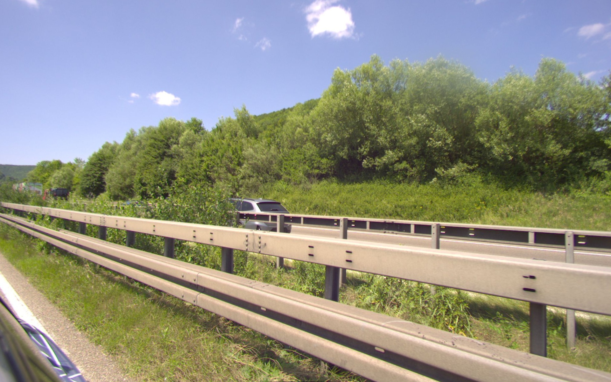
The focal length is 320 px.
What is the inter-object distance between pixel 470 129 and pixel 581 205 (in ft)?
33.1

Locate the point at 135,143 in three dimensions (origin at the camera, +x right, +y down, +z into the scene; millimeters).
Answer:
(-32510, -8929, 62340)

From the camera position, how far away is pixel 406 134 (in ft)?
97.0

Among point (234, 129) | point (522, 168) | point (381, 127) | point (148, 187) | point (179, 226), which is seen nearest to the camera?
point (179, 226)

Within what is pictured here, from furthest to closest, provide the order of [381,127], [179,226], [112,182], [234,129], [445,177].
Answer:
[112,182] > [234,129] > [381,127] > [445,177] > [179,226]

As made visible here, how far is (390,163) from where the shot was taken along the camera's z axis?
26.9 meters

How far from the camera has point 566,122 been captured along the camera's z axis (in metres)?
21.0

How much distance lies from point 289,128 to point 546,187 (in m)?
26.5

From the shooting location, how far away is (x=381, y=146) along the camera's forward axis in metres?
26.5

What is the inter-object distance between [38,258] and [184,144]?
46039 mm

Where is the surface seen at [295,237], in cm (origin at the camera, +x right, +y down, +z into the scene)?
(-14, 126, 866)

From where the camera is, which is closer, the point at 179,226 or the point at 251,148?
the point at 179,226

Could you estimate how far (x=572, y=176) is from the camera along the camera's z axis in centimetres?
1993

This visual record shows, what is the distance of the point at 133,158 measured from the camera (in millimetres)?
62559

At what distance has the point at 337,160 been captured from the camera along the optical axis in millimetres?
31256

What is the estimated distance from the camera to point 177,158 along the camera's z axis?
5096 cm

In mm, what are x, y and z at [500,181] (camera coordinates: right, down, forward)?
(14374, -559, 22839)

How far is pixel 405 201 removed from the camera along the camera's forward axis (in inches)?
936

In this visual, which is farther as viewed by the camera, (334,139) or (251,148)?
(251,148)

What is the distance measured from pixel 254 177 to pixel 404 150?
56.8ft

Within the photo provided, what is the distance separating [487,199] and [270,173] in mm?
22004

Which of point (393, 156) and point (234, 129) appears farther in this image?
point (234, 129)

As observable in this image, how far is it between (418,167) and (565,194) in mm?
9076
